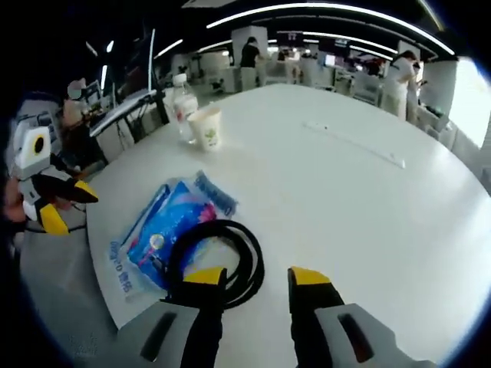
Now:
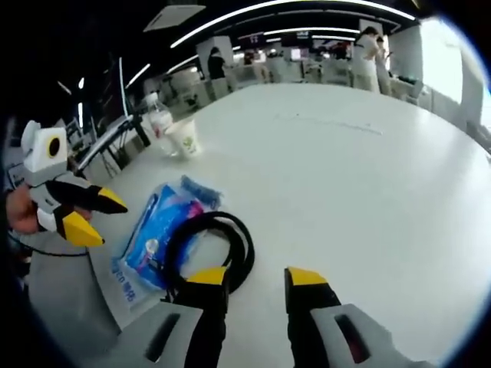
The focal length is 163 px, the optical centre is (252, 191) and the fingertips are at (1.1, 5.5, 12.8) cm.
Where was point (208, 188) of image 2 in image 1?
[224, 194]
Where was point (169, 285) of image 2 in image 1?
[170, 287]
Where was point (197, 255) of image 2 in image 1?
[204, 261]
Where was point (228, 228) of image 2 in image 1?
[238, 240]
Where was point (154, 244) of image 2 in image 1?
[159, 239]
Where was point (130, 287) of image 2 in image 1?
[128, 277]
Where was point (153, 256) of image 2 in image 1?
[157, 253]
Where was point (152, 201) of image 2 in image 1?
[162, 191]
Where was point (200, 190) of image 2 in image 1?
[216, 193]
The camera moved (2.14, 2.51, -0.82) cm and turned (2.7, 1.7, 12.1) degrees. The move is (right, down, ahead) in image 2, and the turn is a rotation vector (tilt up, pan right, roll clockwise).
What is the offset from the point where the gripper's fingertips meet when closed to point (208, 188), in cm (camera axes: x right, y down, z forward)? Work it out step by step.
In image 1: (224, 194)
Lens distortion: small
Corrected for the turn = (224, 194) rotated by (-2.7, -1.7, -12.1) degrees = (221, 208)
Parallax in y = 208 - 188 = 20 px
Pixels from centre = 208 - 191 = 17 px
Depth = (focal length * move down - pixels from centre * move ahead) / parallax = (163 * 2.51 - 17 * (-0.82)) / 20 = (409.13 - (-13.94)) / 20 = 423.07 / 20 = 21.2 cm
Right of the camera ≈ -5.9 cm
Down from the camera ≈ -0.4 cm
From the fingertips = (right, down, depth) - fingertips = (-5.9, -0.4, 21.2) - (1.1, 5.5, 12.8) = (-7.0, -5.9, 8.4) cm
Between the fingers? no
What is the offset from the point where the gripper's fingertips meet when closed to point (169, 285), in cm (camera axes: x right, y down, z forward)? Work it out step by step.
In image 1: (170, 287)
Lens distortion: too large to triangulate
Depth by eye ≈ 13.6 cm
Right of the camera ≈ -8.8 cm
Down from the camera ≈ 10.0 cm
From the fingertips = (right, down, depth) - fingertips = (-8.8, 10.0, 13.6) - (1.1, 5.5, 12.8) = (-9.9, 4.5, 0.8) cm
Between the fingers? no
